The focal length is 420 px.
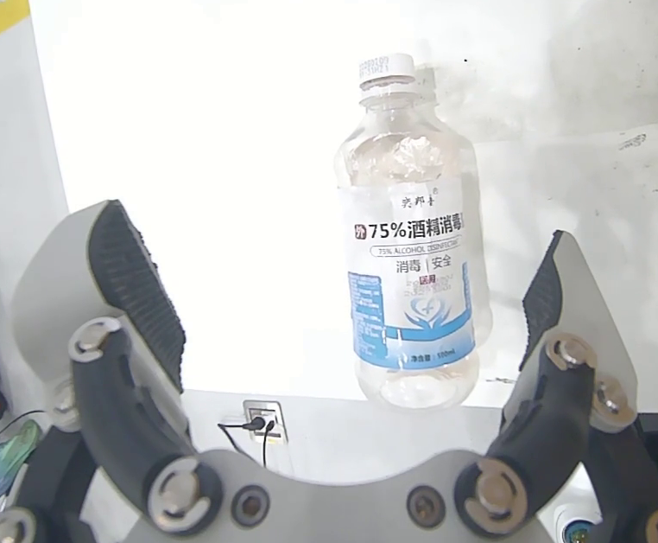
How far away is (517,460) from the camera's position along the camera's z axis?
7.1cm

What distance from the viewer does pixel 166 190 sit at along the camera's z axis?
0.317 meters

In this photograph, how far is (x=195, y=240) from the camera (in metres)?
0.317

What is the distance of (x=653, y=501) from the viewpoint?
0.073m

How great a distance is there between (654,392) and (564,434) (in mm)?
201

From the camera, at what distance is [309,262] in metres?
0.283

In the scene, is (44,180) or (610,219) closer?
(610,219)

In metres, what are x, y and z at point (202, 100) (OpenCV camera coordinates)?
(-0.091, -0.121, 0.284)

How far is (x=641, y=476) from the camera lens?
7.6 centimetres

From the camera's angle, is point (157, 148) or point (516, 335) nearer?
point (516, 335)

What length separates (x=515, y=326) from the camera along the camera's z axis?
24.2 centimetres

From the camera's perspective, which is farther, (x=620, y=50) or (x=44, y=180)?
(x=44, y=180)

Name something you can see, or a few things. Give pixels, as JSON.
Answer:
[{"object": "clear labelled bottle", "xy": [409, 239]}]

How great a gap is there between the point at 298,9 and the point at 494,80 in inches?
5.10

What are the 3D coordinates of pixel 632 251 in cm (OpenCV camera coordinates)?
(15.8, -1.0, 20.6)

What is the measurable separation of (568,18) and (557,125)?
0.177ft

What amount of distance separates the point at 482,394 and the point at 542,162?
0.145 metres

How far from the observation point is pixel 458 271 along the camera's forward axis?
199 mm
